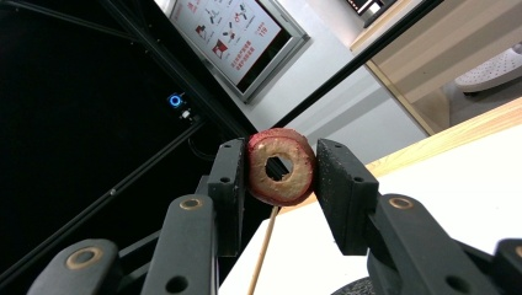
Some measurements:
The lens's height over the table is 187mm.
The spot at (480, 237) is 0mm above the table.
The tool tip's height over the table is 171mm.
